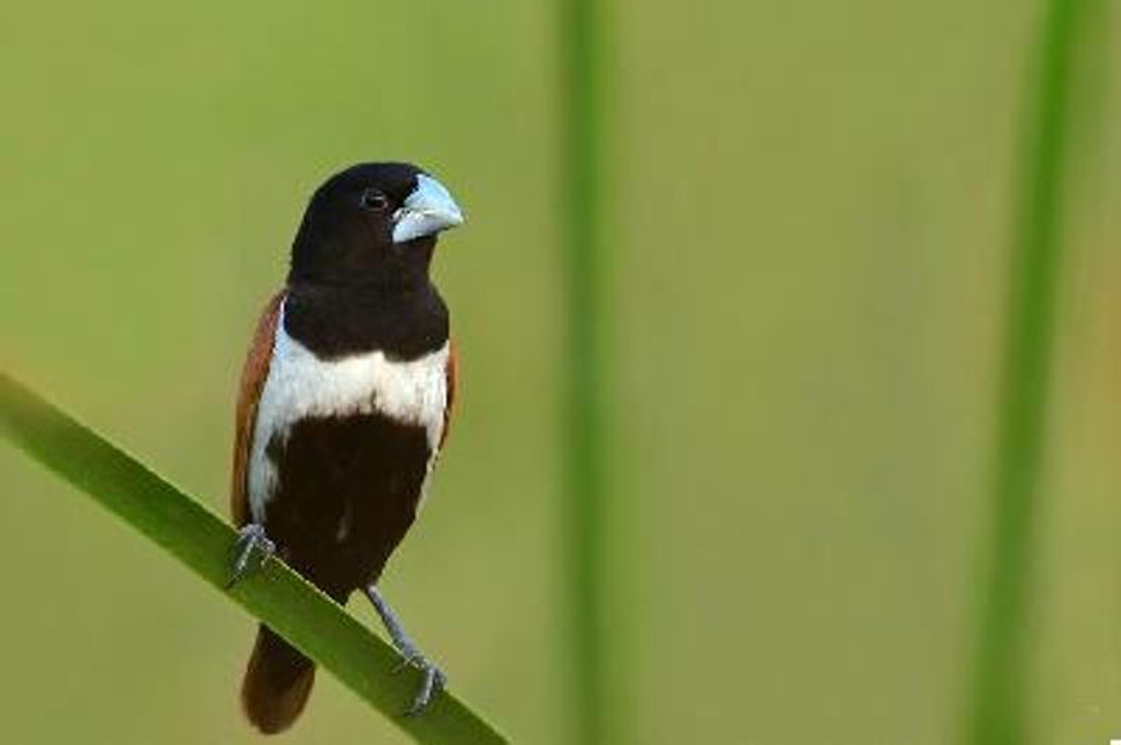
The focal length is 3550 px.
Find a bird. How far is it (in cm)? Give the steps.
Pixel: (345, 411)
Edges: (282, 730), (383, 163)
Apparent size = √((383 − 282)² + (730 − 163)²) = 576 px
Physical size ≈ 11.0 cm
Distance from the camera = focal length × physical size / apparent size = 3550 × 11.0 / 576 = 67.8 cm
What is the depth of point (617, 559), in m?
0.51
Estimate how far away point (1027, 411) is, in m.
0.51
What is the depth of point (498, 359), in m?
0.77
